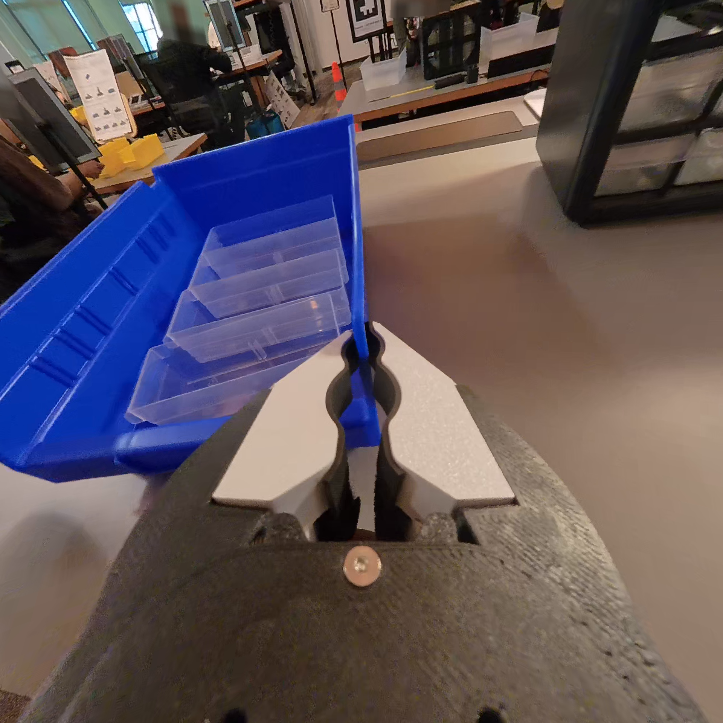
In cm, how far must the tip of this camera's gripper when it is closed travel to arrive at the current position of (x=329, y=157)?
25.0

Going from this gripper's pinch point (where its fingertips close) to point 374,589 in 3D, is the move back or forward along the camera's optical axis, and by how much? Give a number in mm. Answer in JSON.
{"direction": "back", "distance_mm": 105}

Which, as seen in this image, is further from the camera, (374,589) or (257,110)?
(257,110)

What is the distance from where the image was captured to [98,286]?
9.30 inches

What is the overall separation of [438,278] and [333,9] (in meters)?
6.083

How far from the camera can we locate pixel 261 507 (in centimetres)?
6.3

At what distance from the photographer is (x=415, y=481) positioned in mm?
68

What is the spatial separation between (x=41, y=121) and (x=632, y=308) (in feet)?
6.870

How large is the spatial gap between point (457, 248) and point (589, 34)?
16.7cm

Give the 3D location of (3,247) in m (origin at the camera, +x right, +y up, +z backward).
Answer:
(-1.722, 0.547, -1.461)

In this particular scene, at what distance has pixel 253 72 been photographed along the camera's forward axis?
323.1cm

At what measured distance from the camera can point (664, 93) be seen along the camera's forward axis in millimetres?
203

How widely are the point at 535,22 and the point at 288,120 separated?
9.757 feet

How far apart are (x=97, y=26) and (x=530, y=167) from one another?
26.559 ft

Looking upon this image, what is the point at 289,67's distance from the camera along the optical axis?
14.294ft

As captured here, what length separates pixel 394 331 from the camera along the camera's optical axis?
244mm

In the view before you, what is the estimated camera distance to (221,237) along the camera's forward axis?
35.3cm

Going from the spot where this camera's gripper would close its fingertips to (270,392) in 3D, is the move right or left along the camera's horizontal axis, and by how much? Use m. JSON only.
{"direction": "left", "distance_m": 0.028}

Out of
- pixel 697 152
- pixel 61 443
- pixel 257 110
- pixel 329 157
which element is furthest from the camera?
pixel 257 110

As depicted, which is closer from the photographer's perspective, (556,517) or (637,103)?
(556,517)

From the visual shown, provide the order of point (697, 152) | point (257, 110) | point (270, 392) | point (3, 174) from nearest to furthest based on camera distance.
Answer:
1. point (270, 392)
2. point (697, 152)
3. point (3, 174)
4. point (257, 110)

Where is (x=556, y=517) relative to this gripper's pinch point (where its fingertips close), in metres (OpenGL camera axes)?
(0.039, -0.048, 0.091)

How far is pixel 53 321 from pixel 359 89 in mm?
2204

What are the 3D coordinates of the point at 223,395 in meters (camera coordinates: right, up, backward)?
(-0.093, -0.023, -0.206)

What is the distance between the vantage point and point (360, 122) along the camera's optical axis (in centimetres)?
149.9

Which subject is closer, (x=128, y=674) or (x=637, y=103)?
(x=128, y=674)

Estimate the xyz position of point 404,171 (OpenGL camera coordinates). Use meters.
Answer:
(0.062, 0.268, -0.429)
